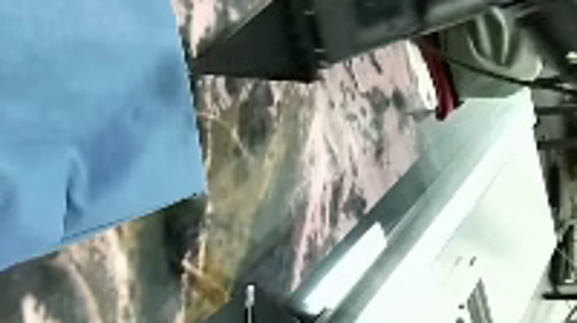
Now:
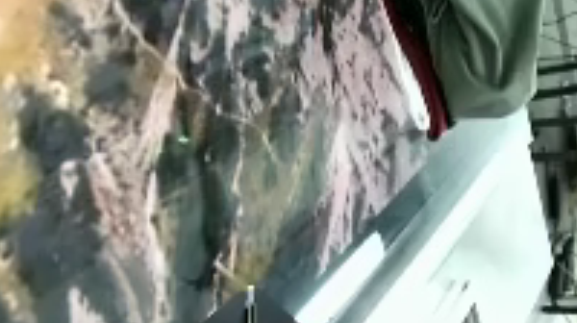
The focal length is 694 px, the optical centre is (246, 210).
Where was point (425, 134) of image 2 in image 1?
[433, 113]
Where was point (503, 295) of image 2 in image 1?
[508, 272]
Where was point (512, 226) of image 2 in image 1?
[516, 206]
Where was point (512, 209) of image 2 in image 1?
[516, 189]
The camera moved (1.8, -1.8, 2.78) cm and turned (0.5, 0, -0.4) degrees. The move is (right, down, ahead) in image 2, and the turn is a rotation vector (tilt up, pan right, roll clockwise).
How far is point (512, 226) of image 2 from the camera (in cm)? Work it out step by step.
Same point in image 1: (516, 206)
Lens distortion: small
Without the rotation = (516, 206) rotated by (-0.5, 0, 0.4) degrees = (516, 214)
Disparity in y = 214 - 226 = -12 px
Pixels from centre = 214 - 210 = 4 px
Depth = (focal length * move down - pixels from centre * move ahead) / disparity = (694 * (-1.8) - 4 * 2.78) / (-12) = (-1249.2 - 11.12) / (-12) = -1260.32 / (-12) = 105.0 cm
